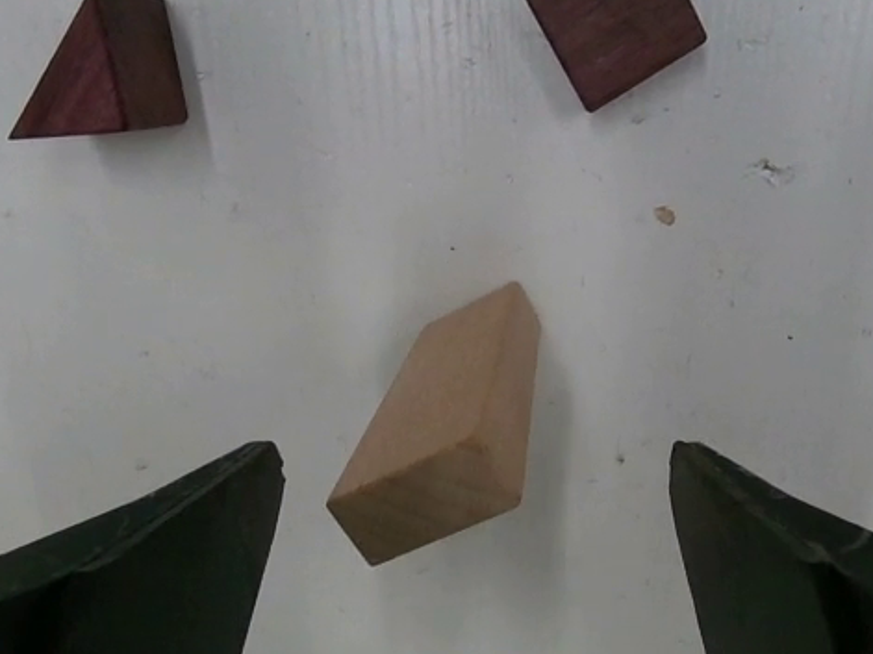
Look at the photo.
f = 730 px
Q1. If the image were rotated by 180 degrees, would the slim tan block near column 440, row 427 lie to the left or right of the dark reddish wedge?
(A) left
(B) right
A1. A

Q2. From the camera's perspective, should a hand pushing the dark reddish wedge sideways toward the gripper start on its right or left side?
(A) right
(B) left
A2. B

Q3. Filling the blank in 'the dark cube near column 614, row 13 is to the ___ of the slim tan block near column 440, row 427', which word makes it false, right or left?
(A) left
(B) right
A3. A

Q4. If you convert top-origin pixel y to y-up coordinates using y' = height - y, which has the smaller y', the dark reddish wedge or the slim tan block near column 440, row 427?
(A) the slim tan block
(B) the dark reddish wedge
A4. A

